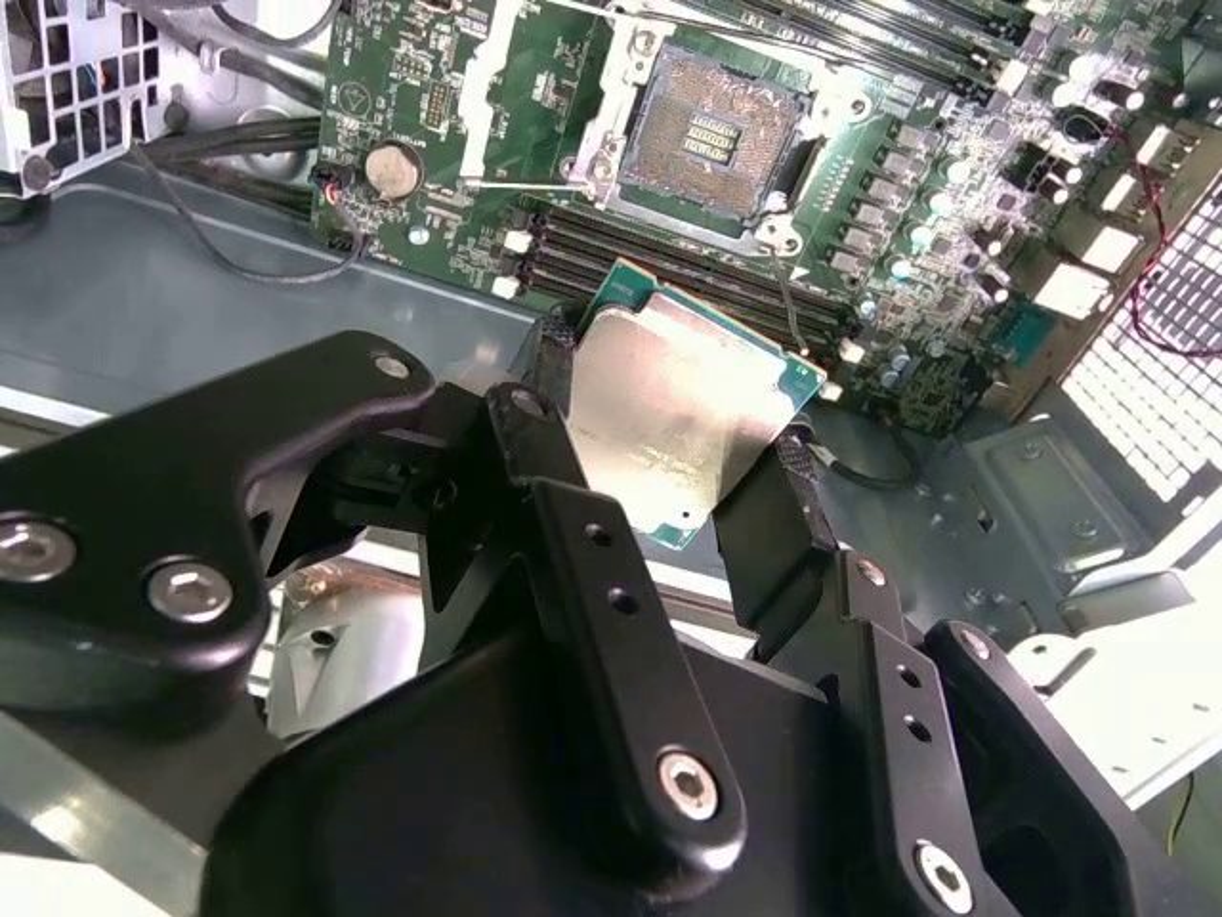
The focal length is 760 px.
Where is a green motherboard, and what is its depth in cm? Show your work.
Position in the image: (892, 161)
Endpoints: (316, 217), (1135, 217)
Size in the image = 1135 - 316 = 819 px
Real size ≈ 32.1 cm
Depth = focal length * real size / size in the image = 760 * 32.1 / 819 = 29.8 cm
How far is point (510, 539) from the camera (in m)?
0.10
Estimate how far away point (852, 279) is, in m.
0.32
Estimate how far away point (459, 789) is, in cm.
6.3
